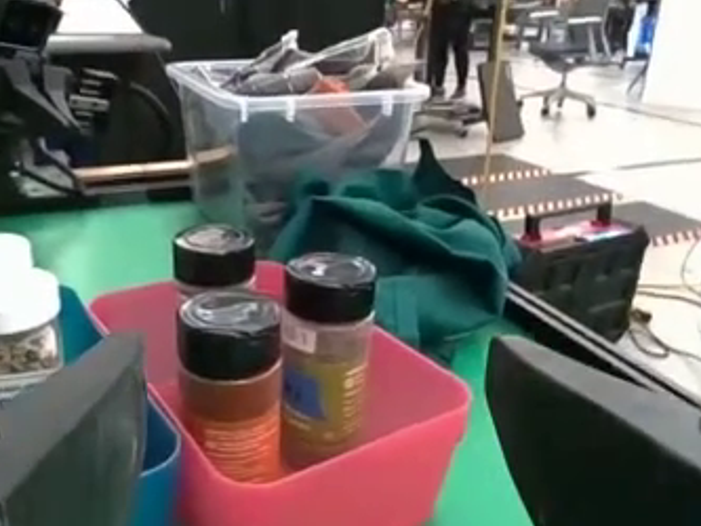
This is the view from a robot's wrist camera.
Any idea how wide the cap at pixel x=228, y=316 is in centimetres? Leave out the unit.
4

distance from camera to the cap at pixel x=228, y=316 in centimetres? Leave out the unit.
29

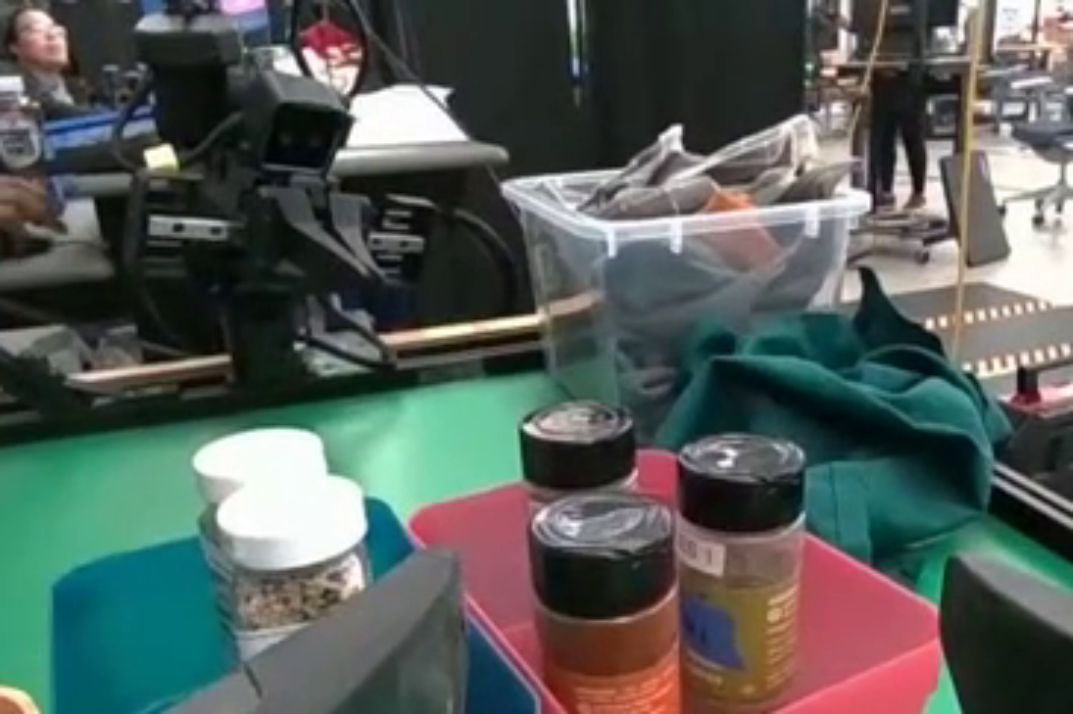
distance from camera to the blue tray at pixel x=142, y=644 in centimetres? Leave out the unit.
38

